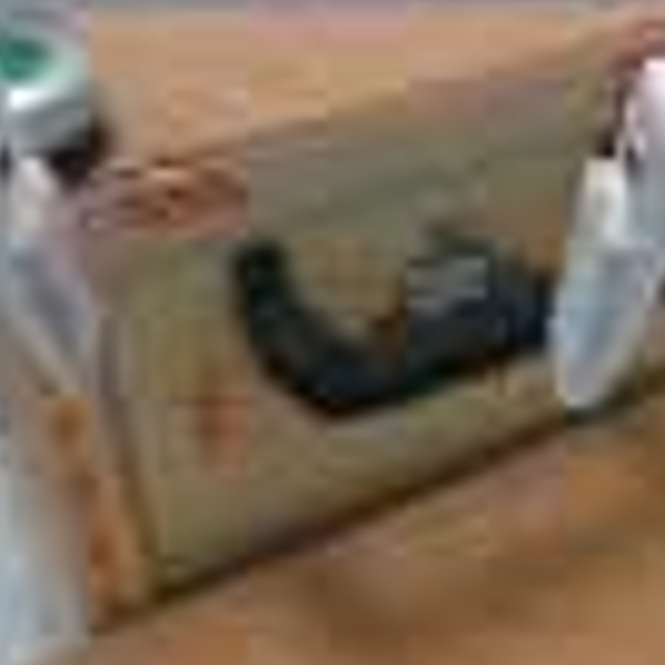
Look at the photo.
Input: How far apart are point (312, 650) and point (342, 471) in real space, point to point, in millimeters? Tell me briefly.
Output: Straight-line distance, point (312, 650) to point (342, 471): 96 millimeters.
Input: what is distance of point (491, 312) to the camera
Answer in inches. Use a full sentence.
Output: Point (491, 312) is at a depth of 16.9 inches.
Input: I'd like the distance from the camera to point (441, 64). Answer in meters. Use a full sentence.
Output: Point (441, 64) has a depth from the camera of 0.454 meters.
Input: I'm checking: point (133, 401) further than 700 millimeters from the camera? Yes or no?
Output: no
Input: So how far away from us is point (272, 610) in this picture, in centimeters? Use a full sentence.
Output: Point (272, 610) sits 51.4 centimeters from the camera.
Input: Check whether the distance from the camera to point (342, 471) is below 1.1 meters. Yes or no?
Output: yes
